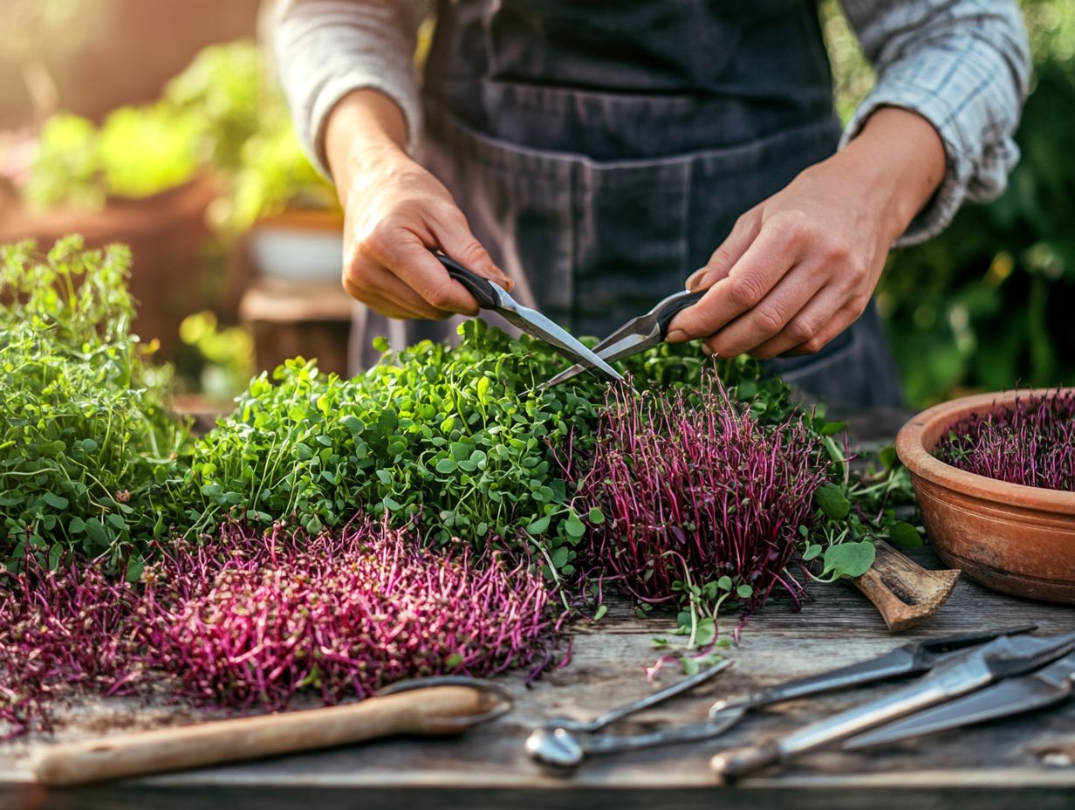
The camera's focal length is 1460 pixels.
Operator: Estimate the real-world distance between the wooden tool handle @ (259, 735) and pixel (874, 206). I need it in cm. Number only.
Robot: 39.5
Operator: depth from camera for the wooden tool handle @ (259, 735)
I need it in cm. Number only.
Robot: 53.3
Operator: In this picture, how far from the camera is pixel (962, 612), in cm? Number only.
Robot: 63.2
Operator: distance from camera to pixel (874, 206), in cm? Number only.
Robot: 72.4
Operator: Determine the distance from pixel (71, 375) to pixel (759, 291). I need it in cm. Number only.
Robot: 32.9
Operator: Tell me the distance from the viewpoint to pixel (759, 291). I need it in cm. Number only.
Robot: 67.3
